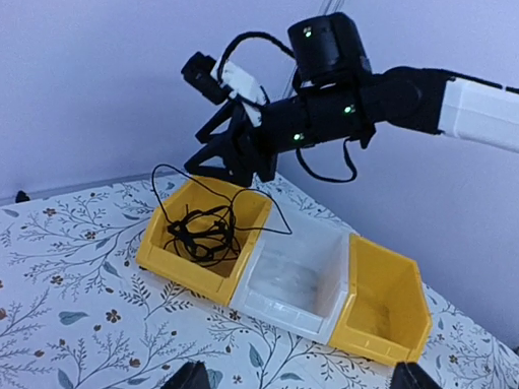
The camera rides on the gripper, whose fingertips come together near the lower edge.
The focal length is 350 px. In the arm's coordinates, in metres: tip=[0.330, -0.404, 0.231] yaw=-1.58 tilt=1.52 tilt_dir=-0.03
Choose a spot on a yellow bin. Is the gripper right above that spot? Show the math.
Yellow bin: at (385, 320)
Going straight down, the gripper lands: below the image
Offset right in the image ≈ 0.232 m
Offset up in the image ≈ 0.289 m
Image right, in the arm's axes = (cos(yaw), sin(yaw)) = (cos(-1.58), sin(-1.58)) = (-0.009, -1.000)
Image up, in the arm's axes = (-sin(yaw), cos(yaw)) = (1.000, -0.009)
Move = offset right × image right + offset up × image up = 0.232 × (-0.009, -1.000) + 0.289 × (1.000, -0.009) = (0.287, -0.235) m
Goal = tip + move = (0.330, -0.404) + (0.287, -0.235) = (0.617, -0.639) m
Length of the move = √(0.287² + (-0.235)²) = 0.371 m
Lined up (within 0.02 m)? 0.371 ≥ 0.02, so no
